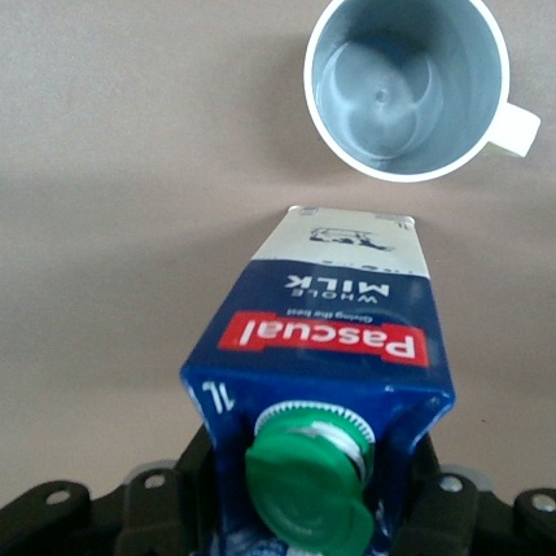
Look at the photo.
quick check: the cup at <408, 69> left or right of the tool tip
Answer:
Right
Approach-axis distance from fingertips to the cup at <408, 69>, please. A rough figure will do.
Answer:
14 cm
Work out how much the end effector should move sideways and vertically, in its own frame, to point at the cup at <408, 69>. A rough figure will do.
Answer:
Right 4 cm, up 16 cm
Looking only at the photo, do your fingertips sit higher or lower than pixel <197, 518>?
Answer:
Higher
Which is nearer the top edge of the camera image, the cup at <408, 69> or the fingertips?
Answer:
The cup at <408, 69>
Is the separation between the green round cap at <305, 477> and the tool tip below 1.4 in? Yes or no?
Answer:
No
